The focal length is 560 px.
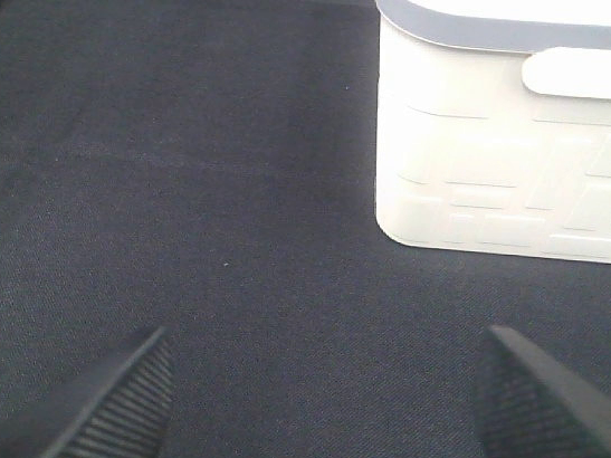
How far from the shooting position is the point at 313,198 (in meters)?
0.451

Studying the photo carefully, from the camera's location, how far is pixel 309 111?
20.14 inches

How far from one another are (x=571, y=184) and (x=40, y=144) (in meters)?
0.416

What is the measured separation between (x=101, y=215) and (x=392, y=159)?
0.772 ft

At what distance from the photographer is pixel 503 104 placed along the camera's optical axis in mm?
285

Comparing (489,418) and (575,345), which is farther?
(575,345)

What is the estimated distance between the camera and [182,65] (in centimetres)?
55.0

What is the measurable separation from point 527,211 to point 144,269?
268 mm

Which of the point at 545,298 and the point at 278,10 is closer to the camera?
the point at 545,298

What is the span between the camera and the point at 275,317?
388mm

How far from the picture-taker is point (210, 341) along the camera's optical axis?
377 millimetres

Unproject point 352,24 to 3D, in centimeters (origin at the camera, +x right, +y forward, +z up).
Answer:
(5.0, 59.3, 21.8)

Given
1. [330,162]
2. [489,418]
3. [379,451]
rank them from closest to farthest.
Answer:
[489,418] < [379,451] < [330,162]

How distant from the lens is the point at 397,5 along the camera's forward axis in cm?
25.6

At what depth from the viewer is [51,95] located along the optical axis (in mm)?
525

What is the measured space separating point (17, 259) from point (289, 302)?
0.200m

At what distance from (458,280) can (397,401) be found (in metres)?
0.104

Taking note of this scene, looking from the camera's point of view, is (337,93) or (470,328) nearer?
(470,328)

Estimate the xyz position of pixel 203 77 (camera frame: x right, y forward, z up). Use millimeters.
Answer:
(-97, 538, 145)

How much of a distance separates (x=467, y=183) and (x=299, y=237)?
14.0 centimetres

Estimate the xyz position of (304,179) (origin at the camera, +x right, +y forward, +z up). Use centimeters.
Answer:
(-0.1, 46.3, 4.1)

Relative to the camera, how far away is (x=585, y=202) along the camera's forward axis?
0.345 meters

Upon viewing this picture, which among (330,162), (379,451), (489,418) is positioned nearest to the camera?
(489,418)
